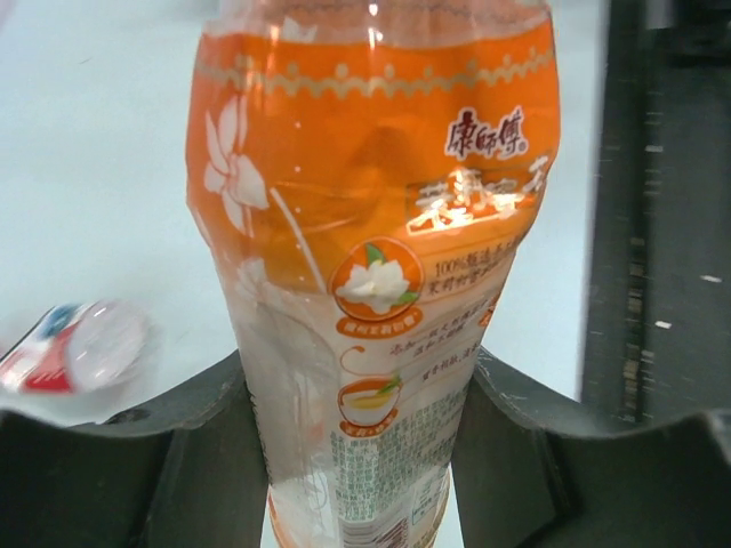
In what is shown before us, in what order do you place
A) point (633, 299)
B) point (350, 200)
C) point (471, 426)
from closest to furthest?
point (350, 200) → point (471, 426) → point (633, 299)

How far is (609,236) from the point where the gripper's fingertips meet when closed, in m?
0.204

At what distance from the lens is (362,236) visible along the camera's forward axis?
0.207 ft

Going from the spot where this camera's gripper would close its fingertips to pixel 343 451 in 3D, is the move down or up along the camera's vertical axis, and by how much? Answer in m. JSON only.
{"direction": "down", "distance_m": 0.018}

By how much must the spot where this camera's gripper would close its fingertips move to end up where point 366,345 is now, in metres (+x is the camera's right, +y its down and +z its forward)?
(0.001, -0.007, -0.076)

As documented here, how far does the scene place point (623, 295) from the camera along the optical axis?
0.868 ft

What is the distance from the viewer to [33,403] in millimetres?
356

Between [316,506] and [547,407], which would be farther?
[316,506]

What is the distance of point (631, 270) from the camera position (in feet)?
0.878

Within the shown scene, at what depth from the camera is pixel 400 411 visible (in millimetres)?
88

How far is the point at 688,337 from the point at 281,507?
238mm

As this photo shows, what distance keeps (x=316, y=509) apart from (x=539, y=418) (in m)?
0.066

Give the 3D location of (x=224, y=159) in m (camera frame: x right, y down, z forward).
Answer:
(-0.021, -0.017, 0.063)

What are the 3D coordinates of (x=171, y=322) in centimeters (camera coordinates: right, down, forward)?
(-15.4, 3.5, 34.6)

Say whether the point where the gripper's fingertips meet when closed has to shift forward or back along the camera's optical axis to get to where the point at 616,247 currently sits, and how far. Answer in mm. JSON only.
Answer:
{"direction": "forward", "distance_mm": 126}

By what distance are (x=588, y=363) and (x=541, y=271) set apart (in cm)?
6.2

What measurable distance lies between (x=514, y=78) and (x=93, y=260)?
42.0cm

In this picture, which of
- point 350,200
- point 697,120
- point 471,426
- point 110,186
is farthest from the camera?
point 110,186

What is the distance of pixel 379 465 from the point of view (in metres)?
0.096

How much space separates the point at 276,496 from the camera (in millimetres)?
121

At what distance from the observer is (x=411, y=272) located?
6.7 centimetres

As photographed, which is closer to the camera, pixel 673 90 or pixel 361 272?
pixel 361 272

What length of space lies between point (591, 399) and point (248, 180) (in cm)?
25.2

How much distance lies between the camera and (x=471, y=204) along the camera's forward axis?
66mm

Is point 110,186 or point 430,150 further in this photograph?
point 110,186

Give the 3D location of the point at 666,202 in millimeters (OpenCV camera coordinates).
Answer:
(183, -46, 272)
